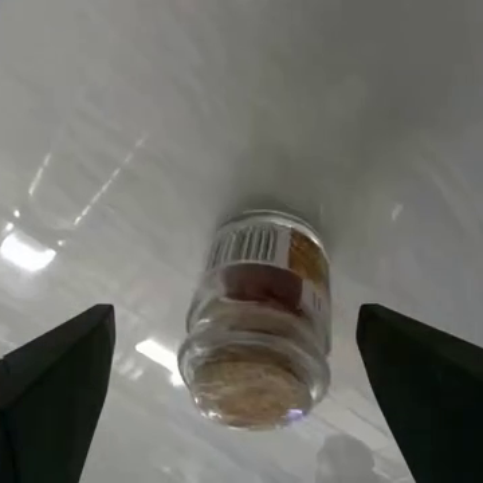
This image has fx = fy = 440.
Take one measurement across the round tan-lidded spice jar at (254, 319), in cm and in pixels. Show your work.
Physical span ≈ 6.4 cm
Endpoints: (254, 209), (254, 430)
Span in pixels = 430 - 209 = 221 px
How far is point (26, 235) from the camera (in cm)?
16.7
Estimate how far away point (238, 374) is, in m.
0.103
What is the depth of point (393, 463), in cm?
21.9
